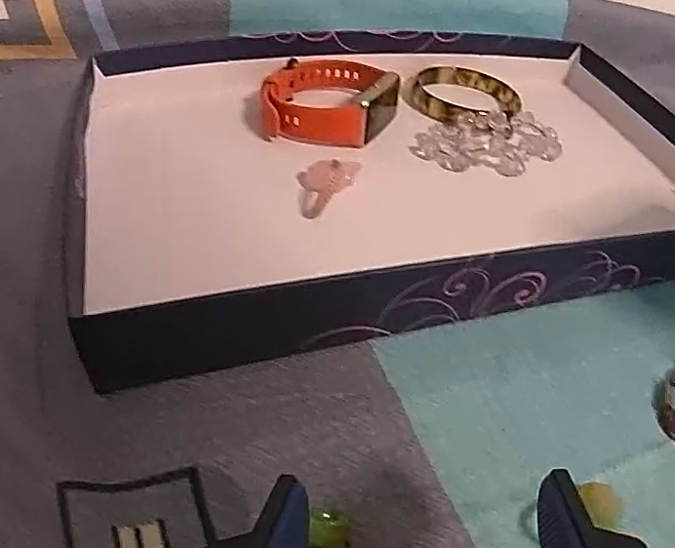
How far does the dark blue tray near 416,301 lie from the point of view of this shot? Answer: Around 18.2 cm.
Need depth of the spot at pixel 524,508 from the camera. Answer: Around 14.9 cm.
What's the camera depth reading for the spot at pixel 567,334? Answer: Around 19.9 cm.
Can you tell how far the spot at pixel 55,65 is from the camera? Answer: Around 33.3 cm.
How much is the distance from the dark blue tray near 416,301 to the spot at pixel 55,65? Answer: Around 29.0 cm.
